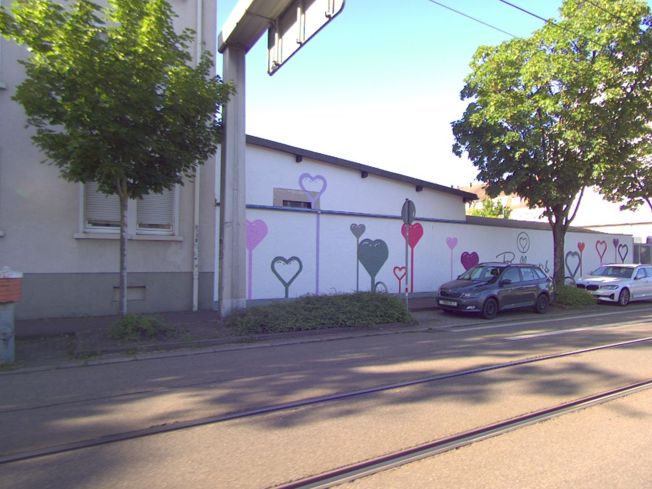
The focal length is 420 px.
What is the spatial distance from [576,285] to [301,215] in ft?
33.6

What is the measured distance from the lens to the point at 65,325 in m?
8.56

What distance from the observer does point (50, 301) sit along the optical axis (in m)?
9.64

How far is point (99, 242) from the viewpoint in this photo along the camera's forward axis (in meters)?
10.1

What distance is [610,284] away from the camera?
15.7 m

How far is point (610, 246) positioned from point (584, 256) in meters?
2.60

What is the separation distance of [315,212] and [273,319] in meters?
5.05

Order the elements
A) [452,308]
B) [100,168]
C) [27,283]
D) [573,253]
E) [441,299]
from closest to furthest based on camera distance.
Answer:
[100,168] → [27,283] → [441,299] → [452,308] → [573,253]

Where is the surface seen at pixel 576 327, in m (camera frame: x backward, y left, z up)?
(-9.40, -5.53, -1.76)

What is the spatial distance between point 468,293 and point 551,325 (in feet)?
7.65

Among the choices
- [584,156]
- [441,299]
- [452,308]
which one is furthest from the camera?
[584,156]

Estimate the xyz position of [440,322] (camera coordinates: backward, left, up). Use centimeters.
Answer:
(-1068, -289, -189)

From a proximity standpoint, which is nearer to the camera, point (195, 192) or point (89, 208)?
point (89, 208)

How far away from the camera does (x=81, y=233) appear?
390 inches

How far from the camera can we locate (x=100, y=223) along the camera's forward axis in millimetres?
10333

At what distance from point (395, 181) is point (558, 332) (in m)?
8.09

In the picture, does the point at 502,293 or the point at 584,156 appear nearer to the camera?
the point at 502,293

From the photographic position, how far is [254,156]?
41.4 ft

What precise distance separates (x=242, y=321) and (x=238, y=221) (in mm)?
2235

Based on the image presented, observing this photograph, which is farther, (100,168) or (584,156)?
(584,156)

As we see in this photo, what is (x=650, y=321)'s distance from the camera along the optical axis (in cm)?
1026

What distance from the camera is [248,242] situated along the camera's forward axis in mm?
12100

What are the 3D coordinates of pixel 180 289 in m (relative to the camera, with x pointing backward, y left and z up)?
(-11.11, 3.83, -1.14)
